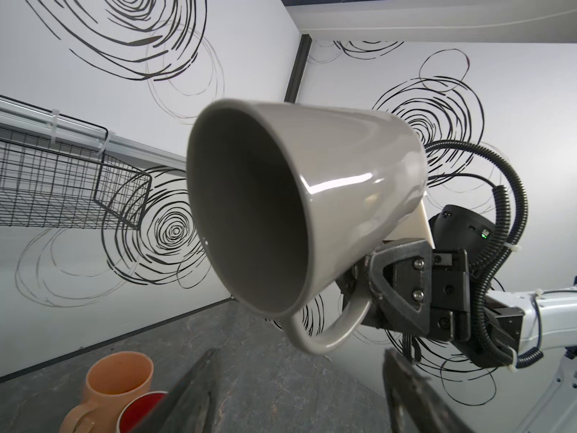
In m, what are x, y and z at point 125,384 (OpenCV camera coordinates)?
(-0.280, 0.271, 0.430)

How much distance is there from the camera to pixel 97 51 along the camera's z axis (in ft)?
1.469

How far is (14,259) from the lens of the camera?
1.463 feet

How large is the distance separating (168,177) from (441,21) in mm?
808

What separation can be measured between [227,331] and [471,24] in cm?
102.4

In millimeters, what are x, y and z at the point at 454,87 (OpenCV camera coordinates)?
(464, -336, 651)

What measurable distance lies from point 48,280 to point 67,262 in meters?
0.039

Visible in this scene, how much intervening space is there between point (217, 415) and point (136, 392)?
173mm

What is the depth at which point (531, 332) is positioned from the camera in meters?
0.243

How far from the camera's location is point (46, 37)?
397 millimetres

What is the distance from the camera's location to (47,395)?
0.430 m

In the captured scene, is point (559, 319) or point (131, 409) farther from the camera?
point (131, 409)

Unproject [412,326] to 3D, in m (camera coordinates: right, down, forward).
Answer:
(0.084, 0.069, 0.158)

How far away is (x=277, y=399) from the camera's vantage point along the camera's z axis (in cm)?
54.3

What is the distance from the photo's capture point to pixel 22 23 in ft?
1.234

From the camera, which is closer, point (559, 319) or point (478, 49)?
point (559, 319)

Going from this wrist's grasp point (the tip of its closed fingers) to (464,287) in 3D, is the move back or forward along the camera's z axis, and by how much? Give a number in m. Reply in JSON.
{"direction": "forward", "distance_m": 0.077}

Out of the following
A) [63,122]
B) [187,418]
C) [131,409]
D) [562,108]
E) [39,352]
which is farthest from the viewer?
[562,108]

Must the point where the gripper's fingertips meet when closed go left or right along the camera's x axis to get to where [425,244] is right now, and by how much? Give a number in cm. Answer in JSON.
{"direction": "right", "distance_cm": 9.6}

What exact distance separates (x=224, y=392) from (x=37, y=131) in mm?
547

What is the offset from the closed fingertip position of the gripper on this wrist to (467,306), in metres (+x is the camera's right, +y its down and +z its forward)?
(0.124, 0.009, 0.072)

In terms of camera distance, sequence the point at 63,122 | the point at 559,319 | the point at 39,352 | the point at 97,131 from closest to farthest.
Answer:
the point at 559,319
the point at 63,122
the point at 97,131
the point at 39,352

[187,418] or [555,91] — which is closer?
[187,418]

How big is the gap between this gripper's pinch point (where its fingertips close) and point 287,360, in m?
0.665

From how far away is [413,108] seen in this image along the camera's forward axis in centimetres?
70.0

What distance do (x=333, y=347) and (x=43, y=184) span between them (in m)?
0.569

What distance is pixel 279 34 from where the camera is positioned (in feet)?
2.555
